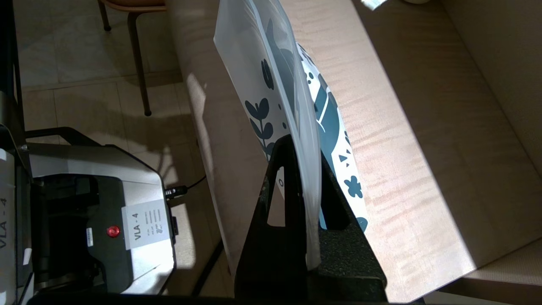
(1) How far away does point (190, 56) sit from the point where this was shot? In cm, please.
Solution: 27.0
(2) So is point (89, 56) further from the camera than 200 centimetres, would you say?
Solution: no
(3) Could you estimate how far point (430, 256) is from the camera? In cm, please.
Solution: 24.6
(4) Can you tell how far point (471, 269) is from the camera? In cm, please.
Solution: 25.2
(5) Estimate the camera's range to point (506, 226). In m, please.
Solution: 0.278
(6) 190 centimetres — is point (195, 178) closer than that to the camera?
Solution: yes
